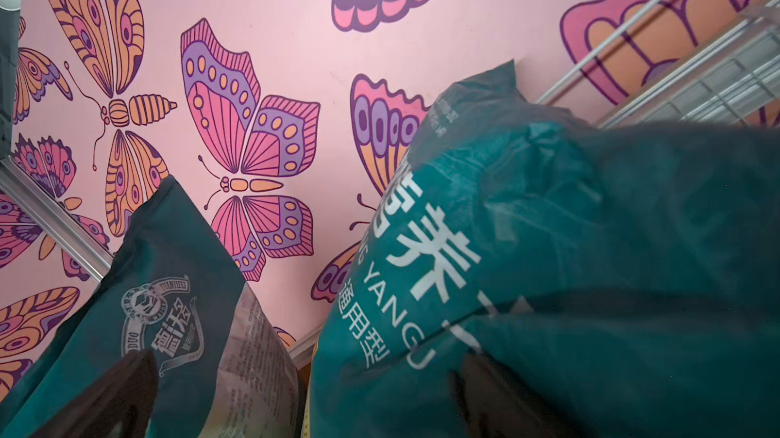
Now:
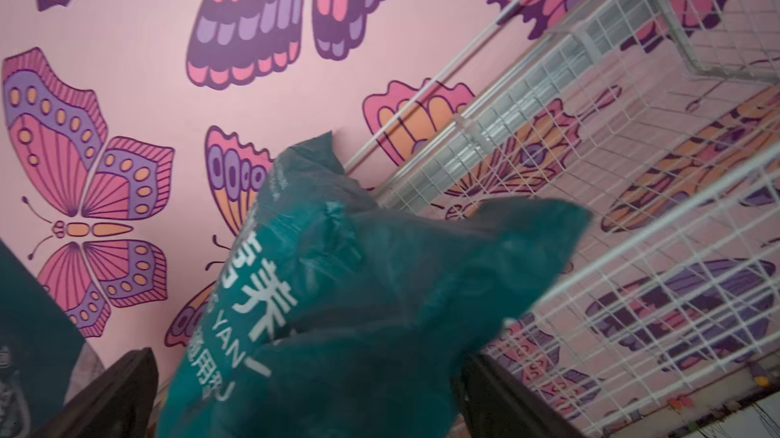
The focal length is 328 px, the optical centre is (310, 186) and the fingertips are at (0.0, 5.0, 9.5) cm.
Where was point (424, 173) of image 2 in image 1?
[675, 107]
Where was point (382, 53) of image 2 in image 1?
out of view
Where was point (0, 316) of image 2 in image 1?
[182, 249]
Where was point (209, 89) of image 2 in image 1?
[356, 32]
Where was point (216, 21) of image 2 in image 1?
out of view
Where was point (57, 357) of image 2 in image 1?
[224, 292]
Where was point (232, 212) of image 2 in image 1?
[378, 169]
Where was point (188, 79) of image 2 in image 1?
[333, 25]
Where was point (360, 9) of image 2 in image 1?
out of view
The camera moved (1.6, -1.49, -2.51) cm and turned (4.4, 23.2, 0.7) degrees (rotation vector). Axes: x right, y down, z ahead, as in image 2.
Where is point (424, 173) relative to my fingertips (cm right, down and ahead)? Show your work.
Same point in image 1: (675, 107)
Lens distortion: small
Corrected for the turn = (675, 107) rotated by (-4.4, -23.2, -0.7) degrees = (459, 148)
Shift in x = 459 - 424 = 35 px
Pixels from centre = 459 - 310 = 149 px
Depth = (focal length · move right - pixels from centre · move ahead) / shift = (328 · 1.6 - 149 · (-2.51)) / 35 = (524.8 - (-373.99)) / 35 = 898.79 / 35 = 25.7 cm
Right of the camera = (x - centre x) · depth / focal length = (424 - 310) · 25.7 / 328 = 8.9 cm
Down from the camera = (y - centre y) · depth / focal length = (173 - 186) · 25.7 / 328 = -1.0 cm
From the fingertips = (right, down, depth) - fingertips = (8.9, -1.0, 25.7) - (0.0, 5.0, 9.5) = (8.9, -6.0, 16.2) cm
Between the fingers? no
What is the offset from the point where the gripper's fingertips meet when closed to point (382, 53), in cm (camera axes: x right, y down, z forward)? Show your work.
Same point in image 1: out of view, so can't triangulate
Depth by eye ≈ 27.4 cm
Right of the camera ≈ 6.1 cm
Down from the camera ≈ -10.5 cm
From the fingertips = (right, down, depth) - fingertips = (6.1, -10.5, 27.4) - (0.0, 5.0, 9.5) = (6.1, -15.5, 17.9) cm
Between the fingers? no
